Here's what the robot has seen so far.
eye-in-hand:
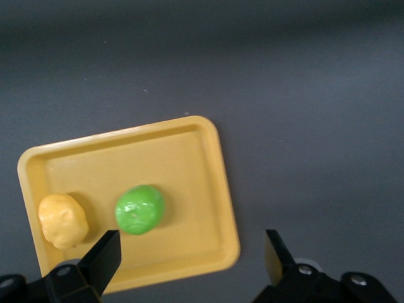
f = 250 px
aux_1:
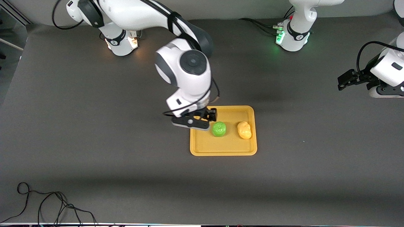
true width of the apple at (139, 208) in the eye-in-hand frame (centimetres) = 7.8
